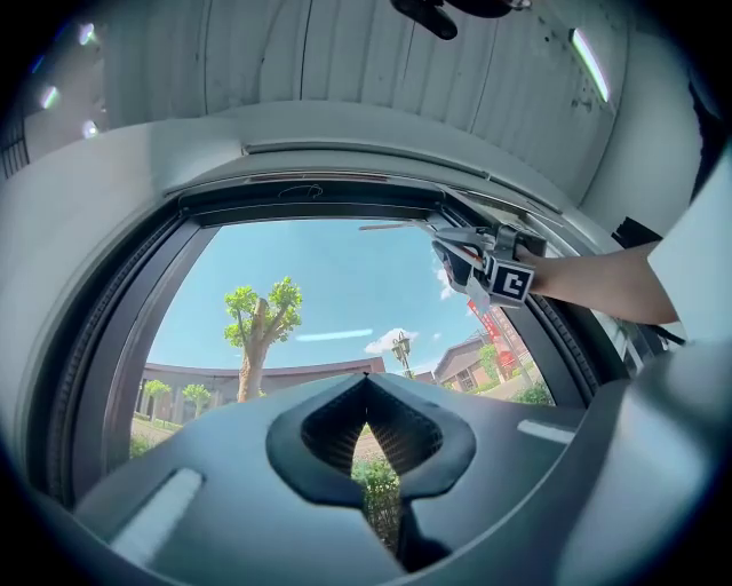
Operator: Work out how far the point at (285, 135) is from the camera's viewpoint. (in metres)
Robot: roughly 0.731 m
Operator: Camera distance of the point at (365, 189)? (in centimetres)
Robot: roughly 41.8 cm
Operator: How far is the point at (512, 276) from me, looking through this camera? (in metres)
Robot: roughly 0.182 m
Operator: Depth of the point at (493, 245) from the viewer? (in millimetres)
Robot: roughly 230 mm
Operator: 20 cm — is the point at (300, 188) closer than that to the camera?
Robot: no
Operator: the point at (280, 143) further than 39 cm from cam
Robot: yes
